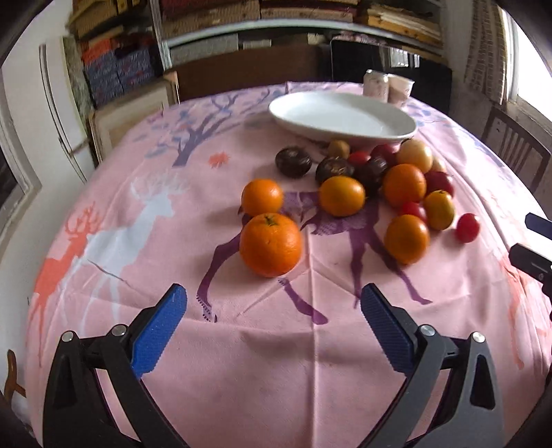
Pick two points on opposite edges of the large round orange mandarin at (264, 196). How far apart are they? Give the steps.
Actual size ≈ 3.7 cm
Edge pixels: (241, 200), (283, 193)
Apparent size = √((283 - 241)² + (200 - 193)²) = 43 px
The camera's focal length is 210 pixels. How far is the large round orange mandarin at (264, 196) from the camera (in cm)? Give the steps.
Depth = focal length × actual size / apparent size = 210 × 3.7 / 43 = 18.1 cm
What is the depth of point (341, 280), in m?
0.147
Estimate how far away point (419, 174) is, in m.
0.161
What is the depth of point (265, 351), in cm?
11.6
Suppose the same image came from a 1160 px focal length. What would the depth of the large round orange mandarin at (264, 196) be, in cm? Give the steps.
Depth = focal length × actual size / apparent size = 1160 × 3.7 / 43 = 99.8 cm
